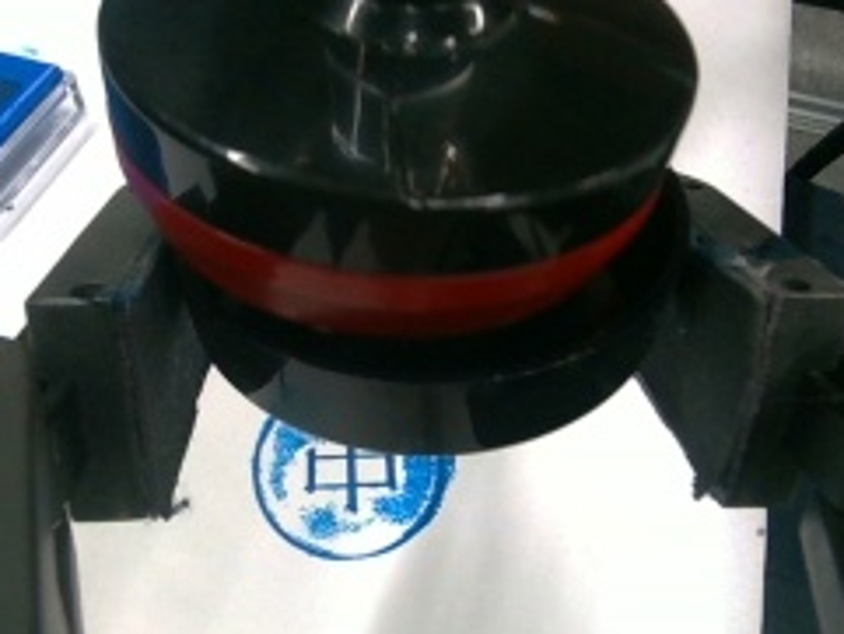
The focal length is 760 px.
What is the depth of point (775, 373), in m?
0.07
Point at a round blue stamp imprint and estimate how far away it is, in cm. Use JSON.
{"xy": [348, 499], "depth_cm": 15.5}
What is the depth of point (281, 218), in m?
0.07
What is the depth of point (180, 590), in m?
0.14
